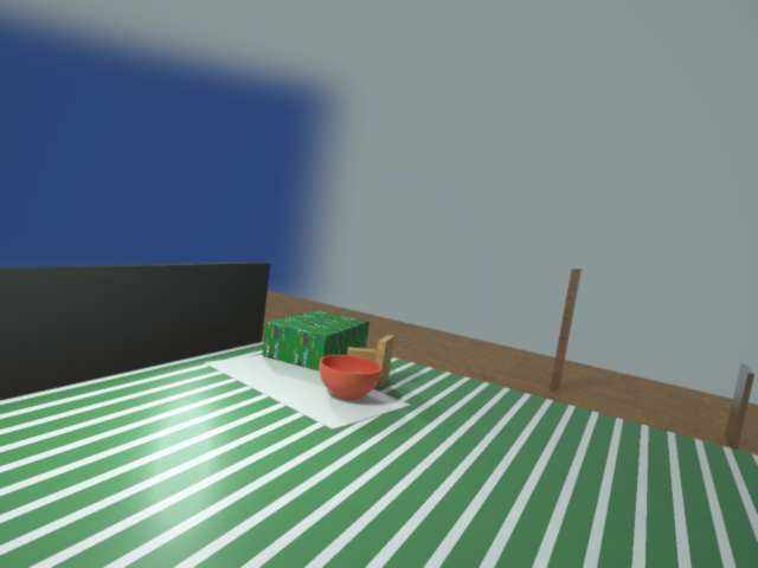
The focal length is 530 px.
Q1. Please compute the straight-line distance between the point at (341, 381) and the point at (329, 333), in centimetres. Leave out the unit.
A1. 23.0

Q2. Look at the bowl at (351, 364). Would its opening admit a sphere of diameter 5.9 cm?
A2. Yes.

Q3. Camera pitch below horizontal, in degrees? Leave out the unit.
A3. 7

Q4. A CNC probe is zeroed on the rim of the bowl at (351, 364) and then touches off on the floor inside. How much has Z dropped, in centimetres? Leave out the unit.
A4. 5.8

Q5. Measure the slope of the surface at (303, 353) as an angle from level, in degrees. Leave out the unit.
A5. 90

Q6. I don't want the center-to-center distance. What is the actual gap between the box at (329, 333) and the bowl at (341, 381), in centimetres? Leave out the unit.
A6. 8.2

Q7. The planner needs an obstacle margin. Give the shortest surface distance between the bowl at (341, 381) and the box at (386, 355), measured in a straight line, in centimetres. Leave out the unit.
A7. 2.9

